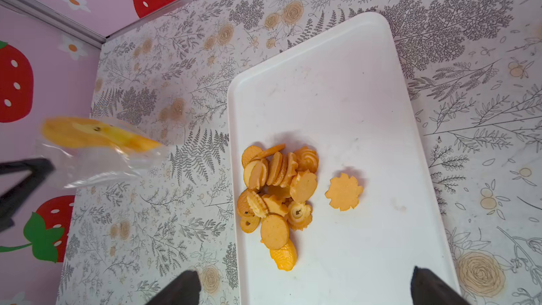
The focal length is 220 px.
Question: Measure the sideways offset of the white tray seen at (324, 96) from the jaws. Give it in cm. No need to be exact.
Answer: right: 3

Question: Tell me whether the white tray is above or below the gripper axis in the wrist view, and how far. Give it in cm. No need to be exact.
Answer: up: 2

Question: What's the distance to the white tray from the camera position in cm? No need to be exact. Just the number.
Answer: 32

